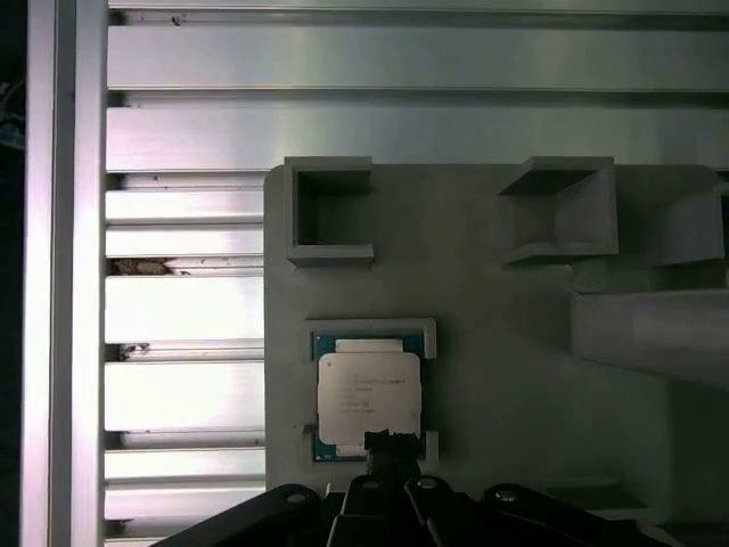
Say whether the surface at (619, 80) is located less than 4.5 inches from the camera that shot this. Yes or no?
No
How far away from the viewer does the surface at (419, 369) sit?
About 7.6 inches
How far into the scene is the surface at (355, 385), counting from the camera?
About 7.4 inches
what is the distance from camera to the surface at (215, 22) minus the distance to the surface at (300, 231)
About 1.7 inches
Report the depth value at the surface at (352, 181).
About 7.3 inches
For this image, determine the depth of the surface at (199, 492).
About 8.1 inches
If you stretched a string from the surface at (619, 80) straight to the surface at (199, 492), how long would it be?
About 11.1 inches
